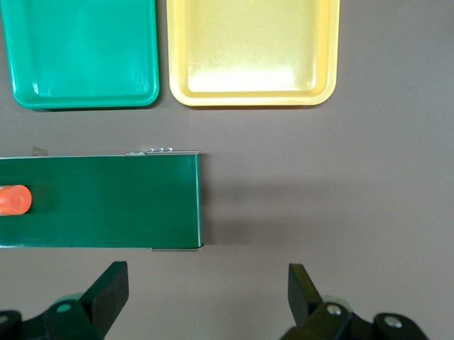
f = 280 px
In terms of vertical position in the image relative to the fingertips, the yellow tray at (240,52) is further up.
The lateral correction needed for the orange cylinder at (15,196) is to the left.
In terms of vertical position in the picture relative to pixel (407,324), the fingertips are further up.
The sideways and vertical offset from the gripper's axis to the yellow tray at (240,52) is 0.03 metres right and 0.22 metres up.
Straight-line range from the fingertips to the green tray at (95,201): 0.34 metres.
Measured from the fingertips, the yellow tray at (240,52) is 0.39 metres away.
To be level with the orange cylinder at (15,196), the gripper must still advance 0.25 metres.
